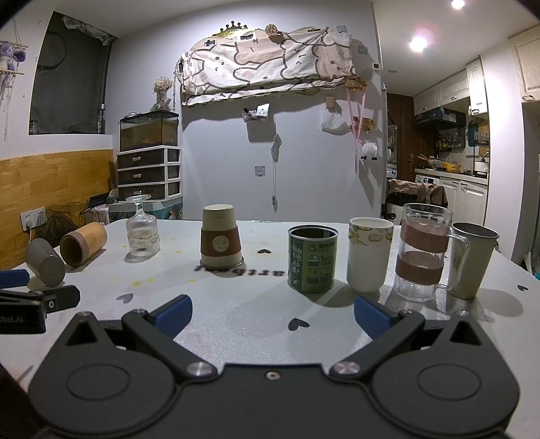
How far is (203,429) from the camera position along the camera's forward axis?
3.6 cm

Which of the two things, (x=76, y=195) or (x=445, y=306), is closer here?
(x=445, y=306)

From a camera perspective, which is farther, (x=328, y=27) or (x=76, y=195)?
(x=76, y=195)

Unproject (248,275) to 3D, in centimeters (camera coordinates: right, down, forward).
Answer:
(-4.5, 6.6, 41.0)

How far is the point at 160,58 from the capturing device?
1.156m

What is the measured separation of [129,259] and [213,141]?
0.989 m

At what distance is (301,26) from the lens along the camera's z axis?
1027 mm

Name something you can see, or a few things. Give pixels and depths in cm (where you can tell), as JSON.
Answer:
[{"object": "clear glass mug", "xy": [424, 257]}, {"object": "white cup", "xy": [370, 254], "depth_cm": 31.6}, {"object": "metal cup", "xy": [473, 260], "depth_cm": 26.5}, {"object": "green tin", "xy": [312, 258], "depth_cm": 33.5}]

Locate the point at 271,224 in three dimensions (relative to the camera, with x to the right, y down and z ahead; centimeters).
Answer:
(-1.1, -3.1, 72.5)

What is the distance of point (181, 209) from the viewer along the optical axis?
4.554 ft

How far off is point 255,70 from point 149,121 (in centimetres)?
61.8

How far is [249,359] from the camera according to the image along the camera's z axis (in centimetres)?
22.4

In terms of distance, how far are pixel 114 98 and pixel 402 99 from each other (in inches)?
131.10

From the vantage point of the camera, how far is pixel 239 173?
4.317ft

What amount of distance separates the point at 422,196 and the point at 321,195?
0.606m

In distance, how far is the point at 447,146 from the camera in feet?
8.466

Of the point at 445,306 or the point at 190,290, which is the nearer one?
the point at 445,306

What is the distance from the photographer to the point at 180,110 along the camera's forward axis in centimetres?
124.3
